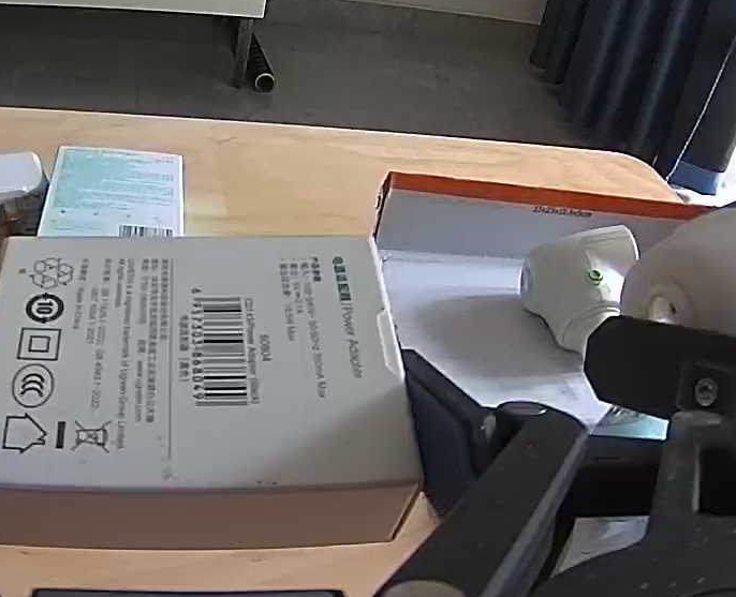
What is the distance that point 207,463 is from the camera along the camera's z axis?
0.12 metres

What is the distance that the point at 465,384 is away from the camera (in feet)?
1.25

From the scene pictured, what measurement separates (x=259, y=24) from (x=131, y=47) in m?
0.33

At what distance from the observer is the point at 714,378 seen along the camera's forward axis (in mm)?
135

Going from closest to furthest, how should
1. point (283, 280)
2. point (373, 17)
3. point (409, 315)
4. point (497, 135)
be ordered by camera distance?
point (283, 280) < point (409, 315) < point (497, 135) < point (373, 17)

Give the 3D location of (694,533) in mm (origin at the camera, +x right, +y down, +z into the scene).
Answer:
(34, 24, 74)

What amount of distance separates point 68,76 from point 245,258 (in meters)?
1.36

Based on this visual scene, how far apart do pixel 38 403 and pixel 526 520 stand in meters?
0.08

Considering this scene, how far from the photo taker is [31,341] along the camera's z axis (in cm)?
12.4

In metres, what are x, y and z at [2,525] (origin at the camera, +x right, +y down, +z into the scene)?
(-0.055, 0.037, 0.113)

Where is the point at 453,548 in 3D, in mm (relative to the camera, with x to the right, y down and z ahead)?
(9, 24, 73)

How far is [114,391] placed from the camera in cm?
12.1

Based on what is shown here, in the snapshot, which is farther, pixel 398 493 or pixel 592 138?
pixel 592 138

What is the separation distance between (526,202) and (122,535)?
364 millimetres

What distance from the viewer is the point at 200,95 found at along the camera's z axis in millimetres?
1393

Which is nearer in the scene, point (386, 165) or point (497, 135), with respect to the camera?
point (386, 165)

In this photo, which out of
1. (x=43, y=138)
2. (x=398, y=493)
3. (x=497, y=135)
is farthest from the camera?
(x=497, y=135)

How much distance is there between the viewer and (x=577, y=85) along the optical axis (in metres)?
1.57

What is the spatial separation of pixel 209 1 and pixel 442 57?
0.72 meters

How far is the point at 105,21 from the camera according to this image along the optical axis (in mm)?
1549

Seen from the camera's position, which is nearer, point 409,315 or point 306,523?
point 306,523

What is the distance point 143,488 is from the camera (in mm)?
111

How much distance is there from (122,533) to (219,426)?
23 millimetres
